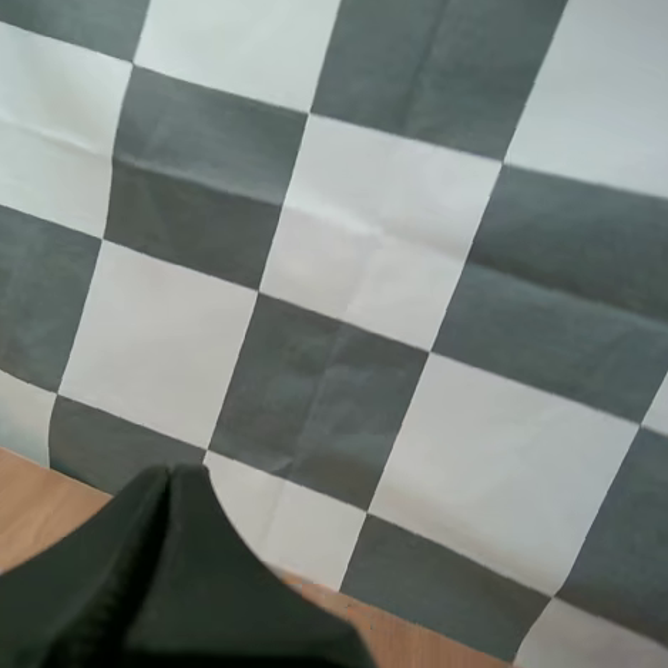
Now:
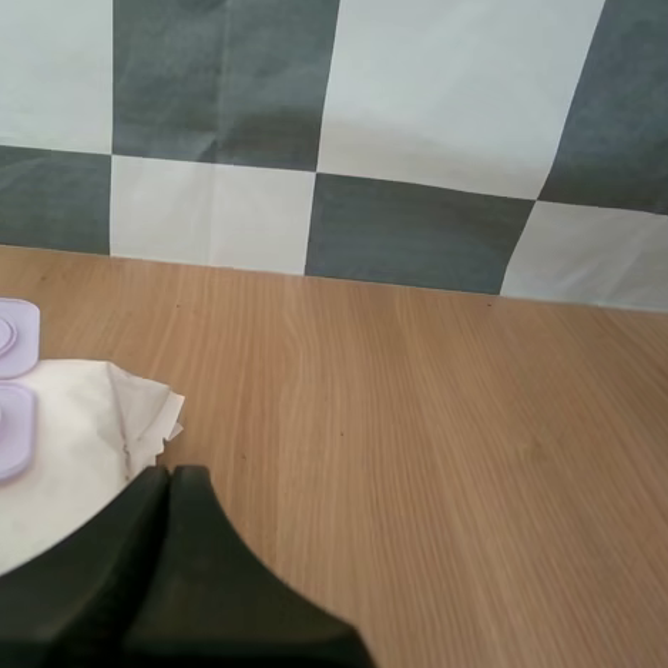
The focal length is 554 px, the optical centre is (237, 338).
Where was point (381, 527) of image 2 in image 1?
out of view
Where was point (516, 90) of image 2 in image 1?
[542, 506]
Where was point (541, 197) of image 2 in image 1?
[558, 596]
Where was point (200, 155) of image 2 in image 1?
[276, 471]
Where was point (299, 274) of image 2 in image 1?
[335, 589]
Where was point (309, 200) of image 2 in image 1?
[357, 532]
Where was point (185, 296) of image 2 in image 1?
hidden
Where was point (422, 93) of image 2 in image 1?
[464, 483]
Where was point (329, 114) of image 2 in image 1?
[387, 475]
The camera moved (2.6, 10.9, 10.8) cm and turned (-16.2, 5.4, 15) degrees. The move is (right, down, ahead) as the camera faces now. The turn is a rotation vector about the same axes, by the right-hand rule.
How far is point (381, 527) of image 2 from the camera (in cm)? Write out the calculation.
Same point in image 1: out of view, so can't triangulate
Depth by eye ≈ 25.3 cm
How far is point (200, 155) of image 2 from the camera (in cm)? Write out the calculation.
Same point in image 1: (276, 471)
Lens distortion: small
Corrected for the turn = (276, 471) rotated by (16.2, -5.4, -15) degrees = (236, 306)
Disparity in y = 306 - 155 = 151 px
Pixels from centre = 306 - 338 = -32 px
Depth = (focal length · move down - pixels from centre · move ahead) / disparity = (554 · 10.9 - (-32) · 10.8) / 151 = (6038.6 - (-345.6)) / 151 = 6384.2 / 151 = 42.3 cm
